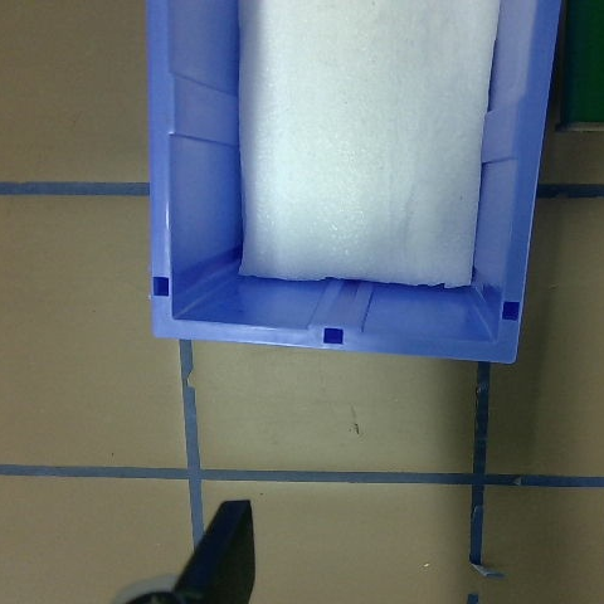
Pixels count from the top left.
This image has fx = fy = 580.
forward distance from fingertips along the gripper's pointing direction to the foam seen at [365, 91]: 24.2 centimeters
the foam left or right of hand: Left
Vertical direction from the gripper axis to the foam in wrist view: Up
